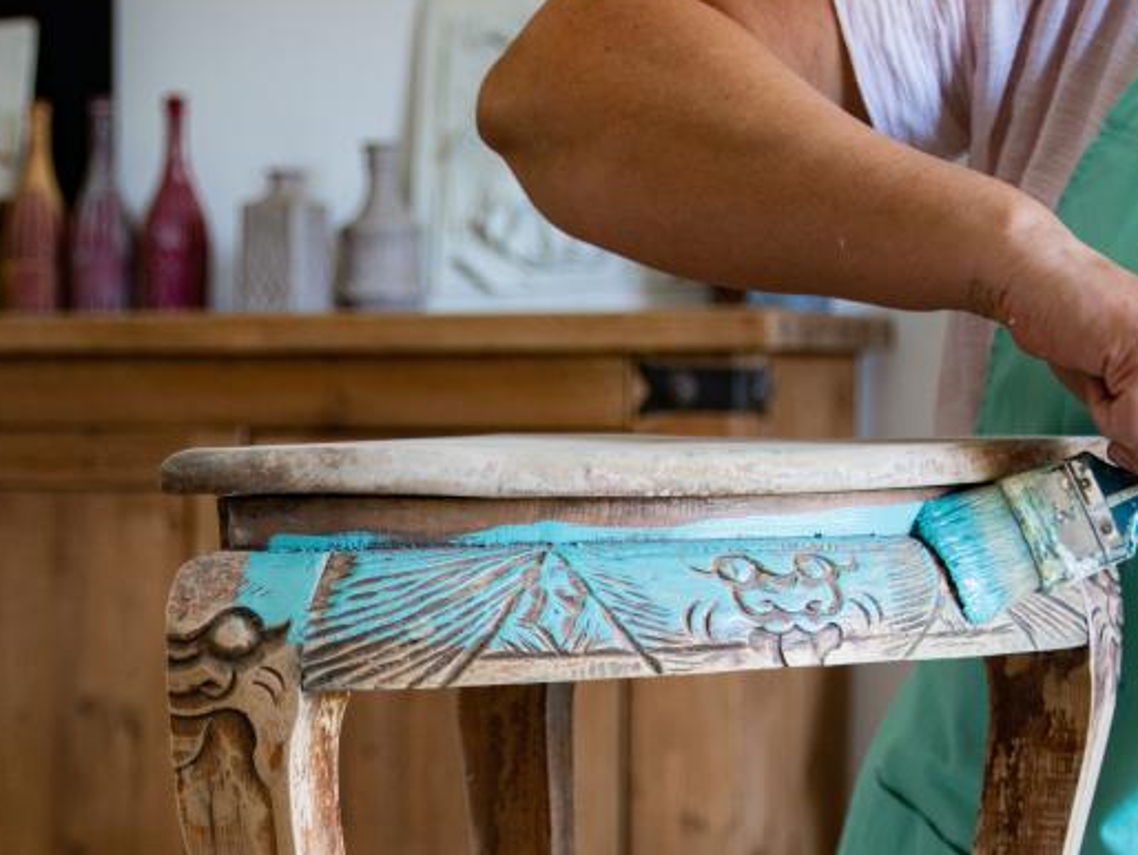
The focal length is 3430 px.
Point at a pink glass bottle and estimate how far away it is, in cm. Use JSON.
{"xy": [173, 231], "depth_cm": 387.0}
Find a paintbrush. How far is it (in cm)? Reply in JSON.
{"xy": [1083, 512], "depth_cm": 149.4}
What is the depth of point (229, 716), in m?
1.370
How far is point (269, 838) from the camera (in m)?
1.376
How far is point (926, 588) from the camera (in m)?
1.446
